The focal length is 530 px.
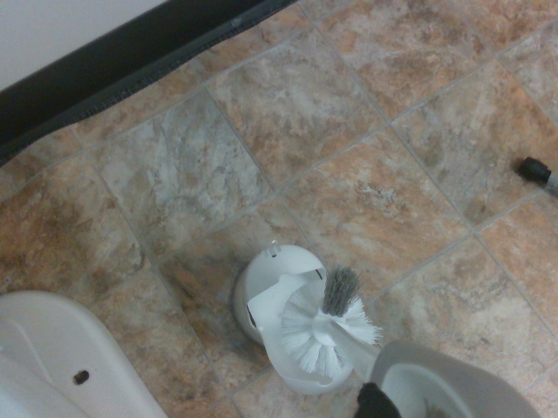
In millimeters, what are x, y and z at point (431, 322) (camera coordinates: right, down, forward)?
(199, 156, 702)

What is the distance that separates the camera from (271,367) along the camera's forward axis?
692mm

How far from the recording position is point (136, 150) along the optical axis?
2.543 feet

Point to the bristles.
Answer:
[305, 334]

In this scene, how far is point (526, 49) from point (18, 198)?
78.5cm

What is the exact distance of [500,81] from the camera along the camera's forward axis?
804 mm

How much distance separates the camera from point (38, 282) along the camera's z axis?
0.726 meters

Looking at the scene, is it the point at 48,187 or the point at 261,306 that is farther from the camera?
the point at 48,187

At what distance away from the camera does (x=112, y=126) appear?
2.570 feet

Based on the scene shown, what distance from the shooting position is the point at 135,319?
0.710 metres

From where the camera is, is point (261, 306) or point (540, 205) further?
point (540, 205)

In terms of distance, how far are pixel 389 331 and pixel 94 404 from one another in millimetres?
384

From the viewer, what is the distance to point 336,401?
67.9 cm

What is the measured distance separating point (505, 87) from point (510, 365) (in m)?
0.402

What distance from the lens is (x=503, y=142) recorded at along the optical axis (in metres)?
0.776

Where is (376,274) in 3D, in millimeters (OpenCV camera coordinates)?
(131, 96, 720)

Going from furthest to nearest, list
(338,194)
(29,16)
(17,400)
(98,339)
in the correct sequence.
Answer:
(338,194) → (98,339) → (29,16) → (17,400)

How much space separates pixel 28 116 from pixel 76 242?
0.190 m
